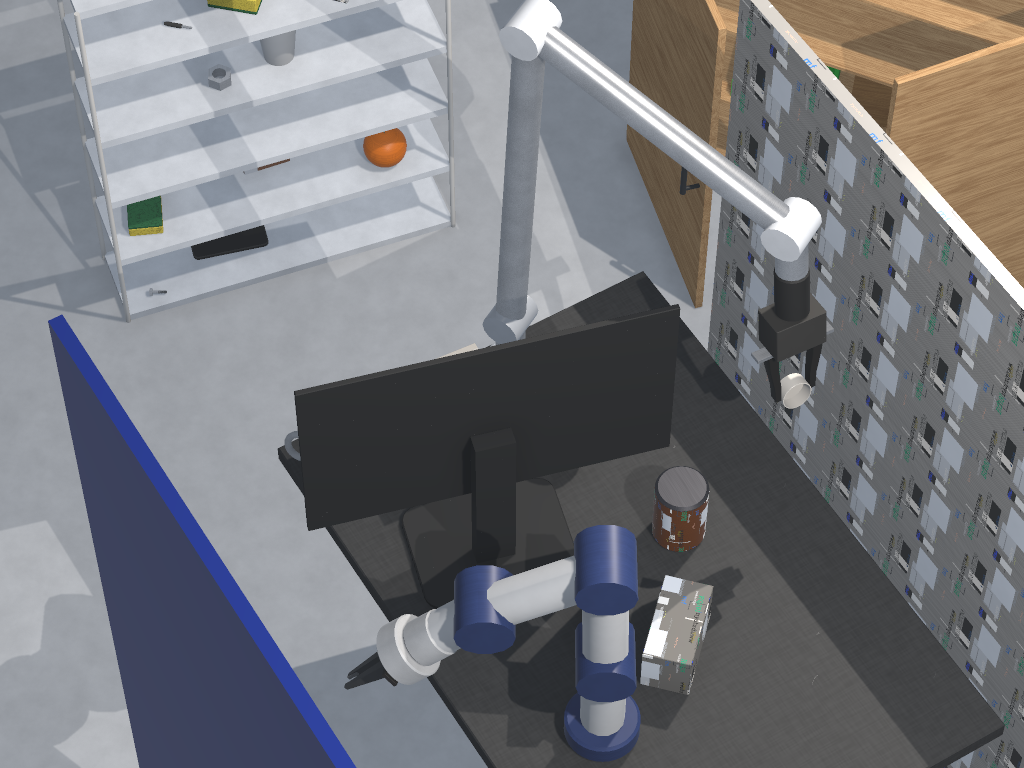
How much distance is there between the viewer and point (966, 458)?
4093mm

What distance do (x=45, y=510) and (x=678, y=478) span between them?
158.9 cm

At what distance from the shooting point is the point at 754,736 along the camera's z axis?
3.996 m

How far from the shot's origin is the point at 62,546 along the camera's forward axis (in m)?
5.254

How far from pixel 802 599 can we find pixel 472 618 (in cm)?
59.7

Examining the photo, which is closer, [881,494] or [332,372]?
[881,494]

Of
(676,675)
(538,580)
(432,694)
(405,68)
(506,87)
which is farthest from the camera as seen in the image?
(506,87)

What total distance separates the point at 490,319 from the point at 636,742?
25.03 inches

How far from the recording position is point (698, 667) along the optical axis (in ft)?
13.310

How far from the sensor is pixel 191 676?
3.980m

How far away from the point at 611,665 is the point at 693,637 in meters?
0.222

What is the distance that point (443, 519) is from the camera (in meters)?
4.182

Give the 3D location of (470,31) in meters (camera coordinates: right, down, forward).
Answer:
(-0.082, -0.694, 5.955)

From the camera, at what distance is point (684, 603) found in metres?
4.023

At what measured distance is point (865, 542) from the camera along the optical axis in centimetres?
452.5

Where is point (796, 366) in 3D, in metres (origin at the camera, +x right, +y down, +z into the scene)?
(0.420, -0.026, 4.467)

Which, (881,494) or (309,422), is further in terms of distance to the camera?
(881,494)
